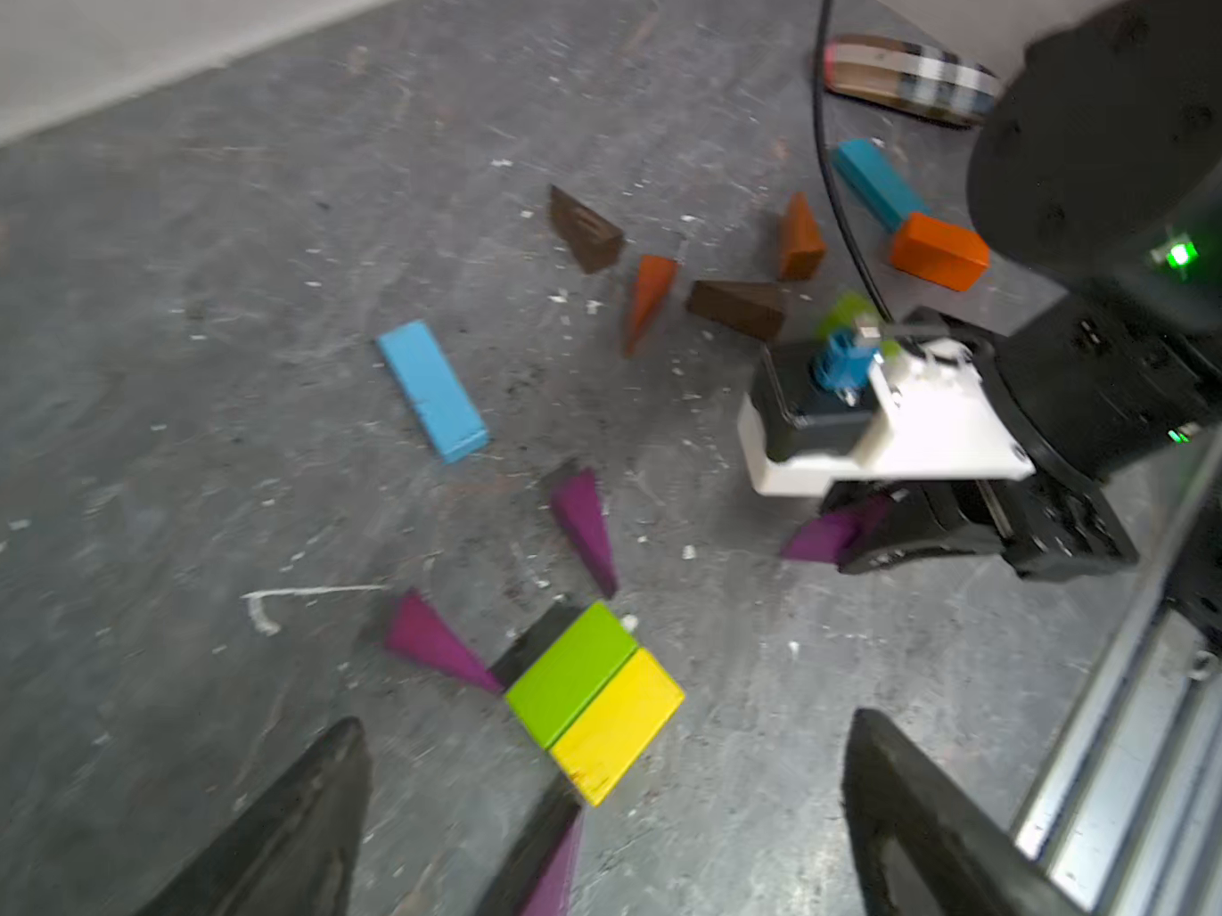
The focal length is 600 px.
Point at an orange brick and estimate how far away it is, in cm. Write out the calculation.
Location: (939, 251)
Edge pixels: (894, 236), (986, 269)
Apparent size = √((986 − 894)² + (269 − 236)²) = 98 px
Physical size ≈ 7.0 cm
Depth = focal length × physical size ÷ apparent size = 600 × 7.0 ÷ 98 = 42.9 cm
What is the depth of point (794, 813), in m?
0.29
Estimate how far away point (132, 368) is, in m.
0.35
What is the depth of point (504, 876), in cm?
26.2
